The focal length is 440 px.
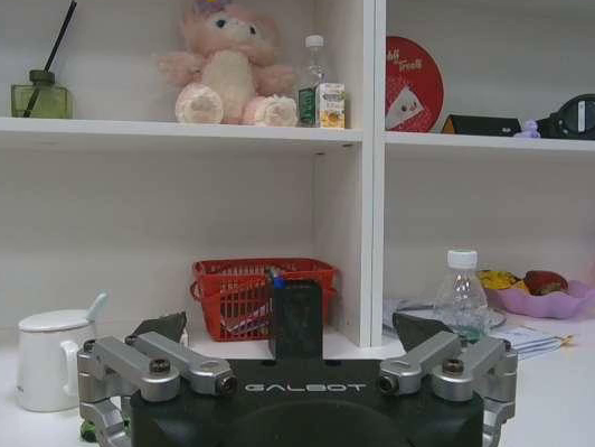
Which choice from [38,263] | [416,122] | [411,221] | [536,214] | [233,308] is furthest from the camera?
[536,214]

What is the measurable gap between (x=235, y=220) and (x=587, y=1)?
893 millimetres

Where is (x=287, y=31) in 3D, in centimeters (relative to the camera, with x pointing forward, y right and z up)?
(87.5, -2.0, 38.5)

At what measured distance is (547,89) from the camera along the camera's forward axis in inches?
42.09

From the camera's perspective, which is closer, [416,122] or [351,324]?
[351,324]

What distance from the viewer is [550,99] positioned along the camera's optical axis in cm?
107.4

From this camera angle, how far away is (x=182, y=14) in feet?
2.683

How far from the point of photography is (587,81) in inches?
43.34

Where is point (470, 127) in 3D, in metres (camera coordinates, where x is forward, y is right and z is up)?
(0.882, 0.339, 0.190)

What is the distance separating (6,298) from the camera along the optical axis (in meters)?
0.759

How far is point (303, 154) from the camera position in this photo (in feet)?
2.853

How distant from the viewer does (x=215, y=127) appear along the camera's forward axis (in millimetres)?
618

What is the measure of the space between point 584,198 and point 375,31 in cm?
76.7

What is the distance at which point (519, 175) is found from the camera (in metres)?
1.058

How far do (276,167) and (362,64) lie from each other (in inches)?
11.20

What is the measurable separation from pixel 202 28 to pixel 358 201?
1.330 feet

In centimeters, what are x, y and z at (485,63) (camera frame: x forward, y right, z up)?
(101.5, 42.7, 36.4)

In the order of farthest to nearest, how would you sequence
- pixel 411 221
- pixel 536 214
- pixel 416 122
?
1. pixel 536 214
2. pixel 411 221
3. pixel 416 122

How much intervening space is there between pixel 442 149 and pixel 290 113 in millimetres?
285

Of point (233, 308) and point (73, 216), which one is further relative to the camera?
point (73, 216)

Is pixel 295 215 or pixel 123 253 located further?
pixel 295 215

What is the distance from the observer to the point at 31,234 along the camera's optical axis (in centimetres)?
76.5

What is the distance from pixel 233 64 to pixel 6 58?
1.334 ft
